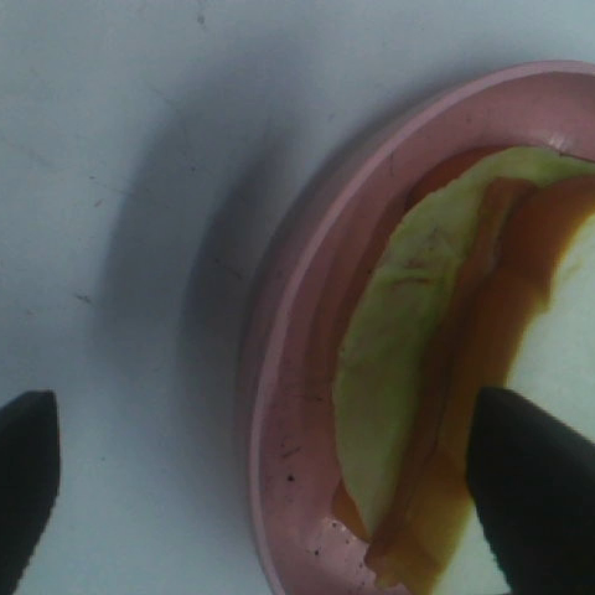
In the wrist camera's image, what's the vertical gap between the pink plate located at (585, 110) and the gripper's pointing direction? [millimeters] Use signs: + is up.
50
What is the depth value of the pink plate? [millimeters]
193
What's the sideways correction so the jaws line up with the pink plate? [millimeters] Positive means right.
101
